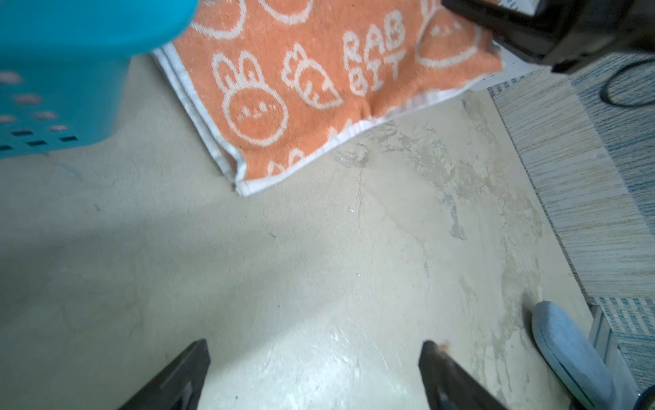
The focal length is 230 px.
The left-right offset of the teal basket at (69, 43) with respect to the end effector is 5.1 cm left.
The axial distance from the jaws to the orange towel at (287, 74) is 15.0 cm.
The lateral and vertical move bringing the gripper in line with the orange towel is 1.9 cm left and 8.8 cm up.
